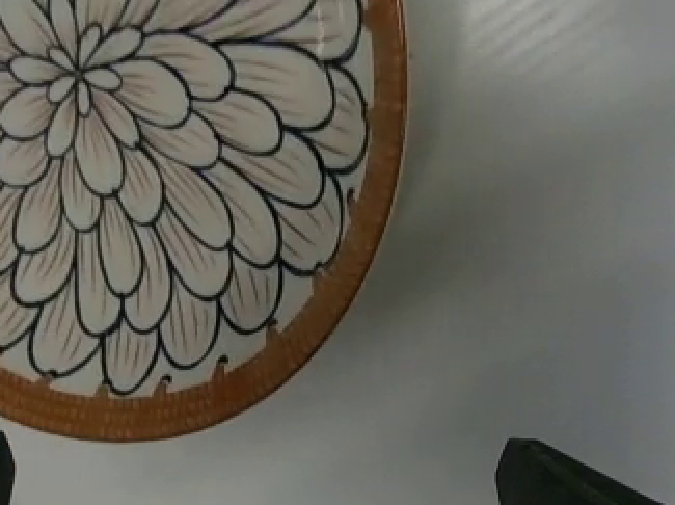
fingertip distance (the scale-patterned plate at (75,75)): 0.138 metres
